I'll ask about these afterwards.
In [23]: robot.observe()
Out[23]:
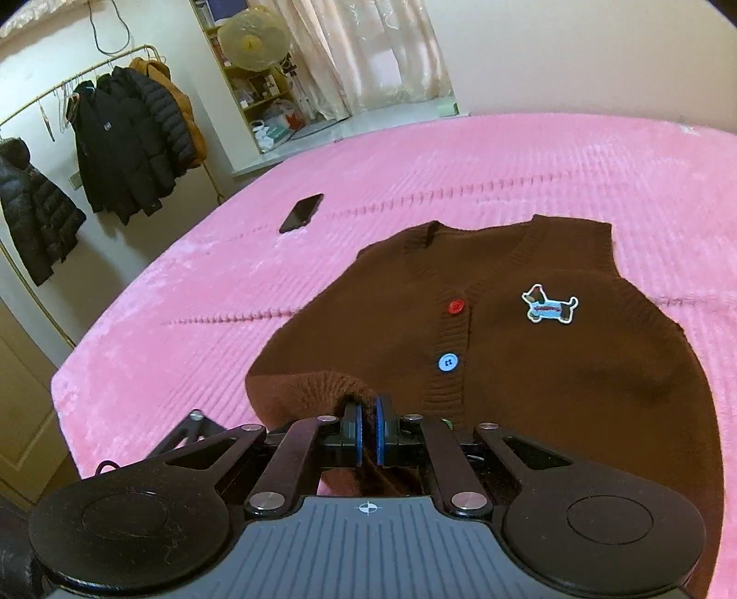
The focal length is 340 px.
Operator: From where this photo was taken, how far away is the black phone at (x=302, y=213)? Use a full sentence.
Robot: The z-distance from the camera to the black phone at (x=302, y=213) is 76.8 cm.
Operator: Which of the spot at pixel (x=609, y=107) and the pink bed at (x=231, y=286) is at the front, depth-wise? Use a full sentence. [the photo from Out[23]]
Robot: From the camera's viewpoint, the closer of the spot at pixel (x=609, y=107) and the pink bed at (x=231, y=286) is the pink bed at (x=231, y=286).
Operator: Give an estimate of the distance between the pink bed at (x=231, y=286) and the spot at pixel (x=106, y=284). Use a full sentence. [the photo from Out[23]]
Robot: Going straight from the pink bed at (x=231, y=286) to the spot at pixel (x=106, y=284) covers 135.1 cm.
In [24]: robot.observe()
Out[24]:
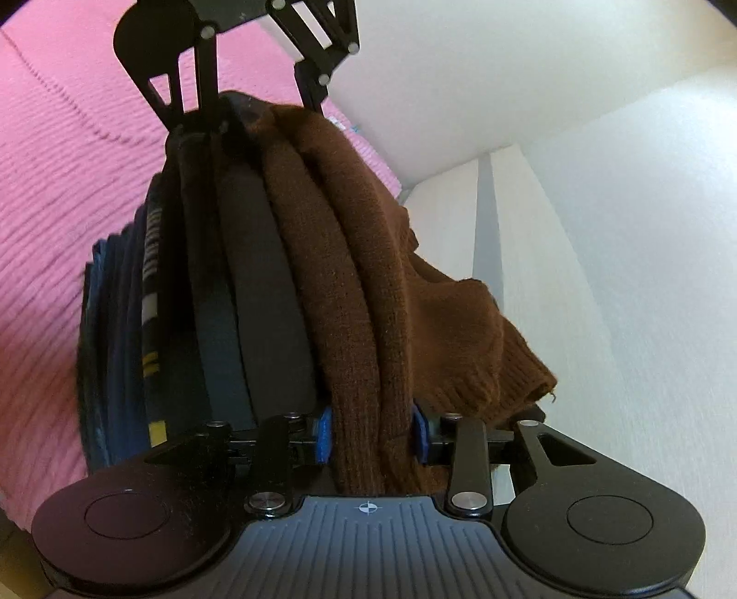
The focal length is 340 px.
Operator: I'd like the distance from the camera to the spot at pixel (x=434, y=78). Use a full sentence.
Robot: From the viewpoint of this photo, the spot at pixel (x=434, y=78) is 99.9 cm away.
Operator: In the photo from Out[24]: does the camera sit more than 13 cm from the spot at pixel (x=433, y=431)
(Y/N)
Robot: N
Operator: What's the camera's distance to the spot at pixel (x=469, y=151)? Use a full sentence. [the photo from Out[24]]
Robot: The distance between the camera and the spot at pixel (x=469, y=151) comes out to 115.2 cm.
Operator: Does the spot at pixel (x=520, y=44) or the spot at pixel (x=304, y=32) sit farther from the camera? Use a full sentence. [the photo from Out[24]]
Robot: In terms of distance to the camera, between the spot at pixel (x=520, y=44) and the spot at pixel (x=304, y=32) the larger belongs to the spot at pixel (x=520, y=44).
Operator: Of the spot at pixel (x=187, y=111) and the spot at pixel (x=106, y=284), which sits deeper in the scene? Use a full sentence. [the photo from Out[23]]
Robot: For the spot at pixel (x=187, y=111) versus the spot at pixel (x=106, y=284), the deeper object is the spot at pixel (x=106, y=284).
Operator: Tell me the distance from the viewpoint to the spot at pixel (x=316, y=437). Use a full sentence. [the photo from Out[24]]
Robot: From where the picture was taken, the spot at pixel (x=316, y=437) is about 8.8 cm away.
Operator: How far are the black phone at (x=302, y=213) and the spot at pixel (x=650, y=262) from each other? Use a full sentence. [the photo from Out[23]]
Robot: From the black phone at (x=302, y=213) to the spot at pixel (x=650, y=262) it is 70.4 cm.
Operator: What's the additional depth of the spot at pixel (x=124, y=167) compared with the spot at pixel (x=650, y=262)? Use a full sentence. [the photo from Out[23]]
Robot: The depth gap between the spot at pixel (x=650, y=262) and the farther spot at pixel (x=124, y=167) is 67.6 cm.
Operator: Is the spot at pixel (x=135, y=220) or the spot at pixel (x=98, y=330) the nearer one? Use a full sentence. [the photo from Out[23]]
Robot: The nearer to the camera, of the spot at pixel (x=135, y=220) and the spot at pixel (x=98, y=330), is the spot at pixel (x=98, y=330).
